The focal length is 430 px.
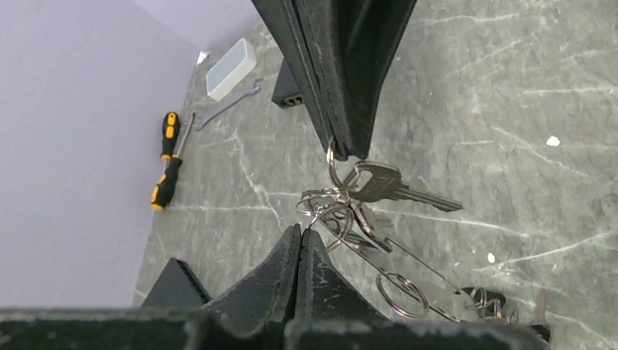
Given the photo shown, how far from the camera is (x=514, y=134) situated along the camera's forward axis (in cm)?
36.3

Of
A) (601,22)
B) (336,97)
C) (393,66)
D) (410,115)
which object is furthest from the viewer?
(393,66)

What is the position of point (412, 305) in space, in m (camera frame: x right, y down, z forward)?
(0.088, 0.111, 0.356)

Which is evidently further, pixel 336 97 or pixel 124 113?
pixel 124 113

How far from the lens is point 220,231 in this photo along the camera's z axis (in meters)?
0.600

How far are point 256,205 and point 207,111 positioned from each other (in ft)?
0.944

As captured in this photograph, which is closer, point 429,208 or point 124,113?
point 429,208

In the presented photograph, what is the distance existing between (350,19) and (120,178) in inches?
26.97

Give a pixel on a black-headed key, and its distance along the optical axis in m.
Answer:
(487,298), 0.321 m

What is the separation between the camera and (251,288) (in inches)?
3.61

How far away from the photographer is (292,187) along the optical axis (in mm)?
535

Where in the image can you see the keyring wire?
(418, 269)

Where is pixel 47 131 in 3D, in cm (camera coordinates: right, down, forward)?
(-40.3, -6.7, 66.8)

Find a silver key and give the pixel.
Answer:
(388, 184)

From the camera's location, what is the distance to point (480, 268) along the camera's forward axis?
335 millimetres

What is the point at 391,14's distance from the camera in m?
0.162

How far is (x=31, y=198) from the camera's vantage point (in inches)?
24.63

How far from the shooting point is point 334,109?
145 mm

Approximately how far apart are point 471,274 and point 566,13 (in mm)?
250

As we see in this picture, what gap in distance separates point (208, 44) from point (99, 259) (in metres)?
0.502
